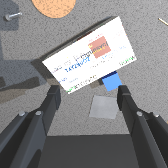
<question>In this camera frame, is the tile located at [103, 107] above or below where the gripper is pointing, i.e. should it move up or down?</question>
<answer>down</answer>
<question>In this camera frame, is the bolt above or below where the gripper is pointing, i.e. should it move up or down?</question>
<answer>up</answer>
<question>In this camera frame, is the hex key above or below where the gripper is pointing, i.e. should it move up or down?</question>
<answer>up</answer>
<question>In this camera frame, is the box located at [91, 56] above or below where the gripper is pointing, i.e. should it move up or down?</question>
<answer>up</answer>
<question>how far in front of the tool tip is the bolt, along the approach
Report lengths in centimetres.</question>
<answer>14.6 centimetres</answer>
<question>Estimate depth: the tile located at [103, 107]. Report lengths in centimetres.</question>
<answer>38.0 centimetres</answer>
